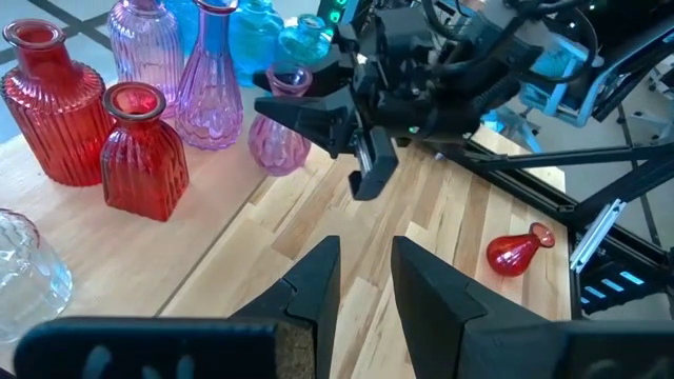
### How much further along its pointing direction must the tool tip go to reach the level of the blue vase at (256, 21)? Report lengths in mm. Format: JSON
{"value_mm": 320}

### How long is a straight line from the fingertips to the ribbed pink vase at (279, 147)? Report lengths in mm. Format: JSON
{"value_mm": 233}

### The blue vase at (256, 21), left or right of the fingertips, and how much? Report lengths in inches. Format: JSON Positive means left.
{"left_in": 4.0}

